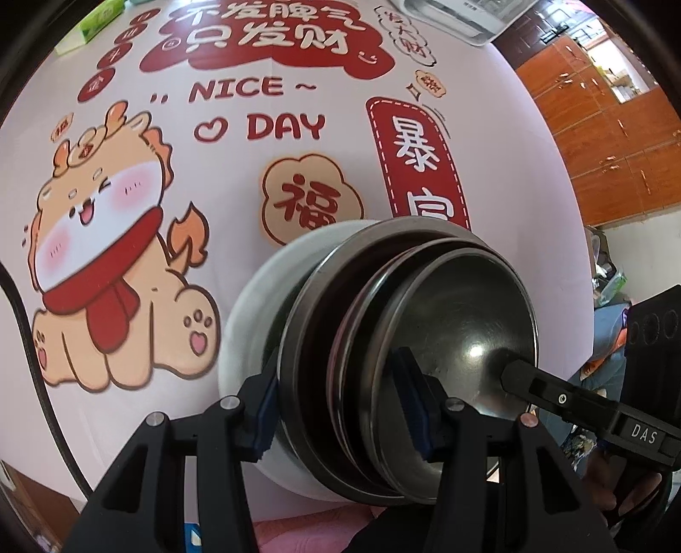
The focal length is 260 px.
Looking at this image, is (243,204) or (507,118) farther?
(507,118)

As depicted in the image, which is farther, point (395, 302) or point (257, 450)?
point (395, 302)

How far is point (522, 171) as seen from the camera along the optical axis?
0.990 feet

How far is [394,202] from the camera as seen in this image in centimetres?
21.9

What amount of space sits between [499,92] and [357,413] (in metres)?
0.580

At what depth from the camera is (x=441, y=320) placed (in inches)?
4.89

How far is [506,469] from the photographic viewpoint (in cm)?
5.5

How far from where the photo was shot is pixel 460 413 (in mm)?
70

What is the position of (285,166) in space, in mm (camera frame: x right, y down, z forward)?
(-43, -98, 192)

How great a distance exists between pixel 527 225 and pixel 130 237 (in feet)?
1.452

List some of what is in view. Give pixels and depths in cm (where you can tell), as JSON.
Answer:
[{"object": "cartoon dragon", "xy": [111, 255]}, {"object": "white appliance", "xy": [460, 16]}, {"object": "white plate", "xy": [255, 306], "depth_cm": 15.7}, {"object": "round table", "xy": [297, 149], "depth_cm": 19.6}]

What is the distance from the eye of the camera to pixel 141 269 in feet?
0.498

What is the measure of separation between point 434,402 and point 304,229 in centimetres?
15.3

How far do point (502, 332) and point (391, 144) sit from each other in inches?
7.84

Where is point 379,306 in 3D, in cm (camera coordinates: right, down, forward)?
(1.5, 0.7, 9.6)

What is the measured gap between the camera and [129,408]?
0.137 metres

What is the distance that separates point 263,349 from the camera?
0.157 meters

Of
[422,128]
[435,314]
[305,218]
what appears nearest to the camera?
[435,314]
